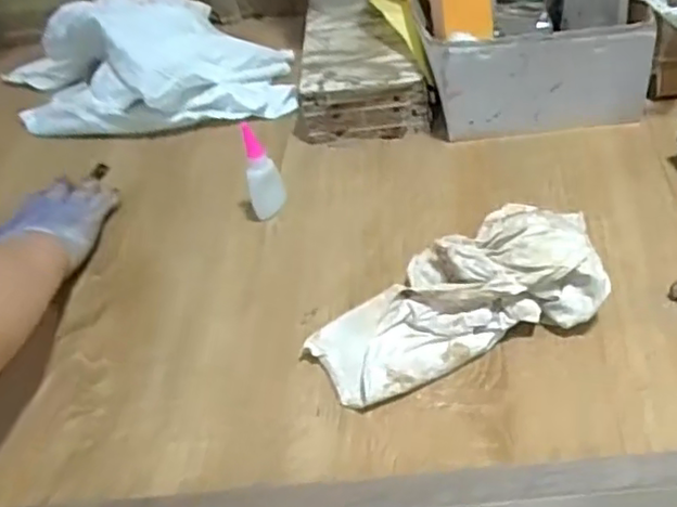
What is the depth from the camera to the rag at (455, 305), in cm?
57.1
